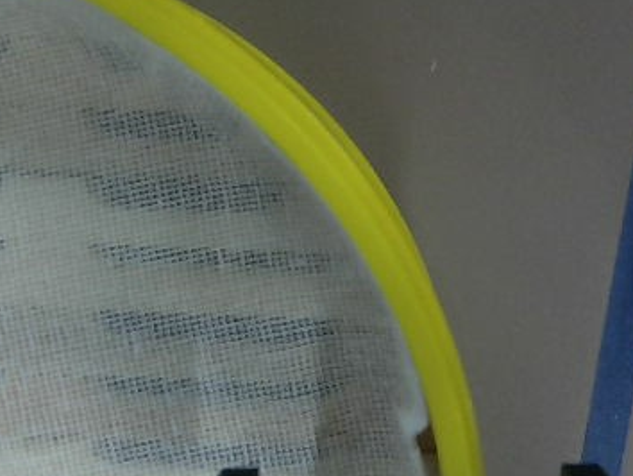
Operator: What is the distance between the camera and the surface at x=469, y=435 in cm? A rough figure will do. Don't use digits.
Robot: fourteen centimetres
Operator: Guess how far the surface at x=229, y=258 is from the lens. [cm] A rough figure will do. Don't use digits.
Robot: seventeen centimetres
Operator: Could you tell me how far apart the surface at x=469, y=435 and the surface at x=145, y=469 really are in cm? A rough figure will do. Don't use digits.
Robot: eight centimetres
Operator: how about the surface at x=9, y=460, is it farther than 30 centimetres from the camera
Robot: no
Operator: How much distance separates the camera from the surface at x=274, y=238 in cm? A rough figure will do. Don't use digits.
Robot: seventeen centimetres
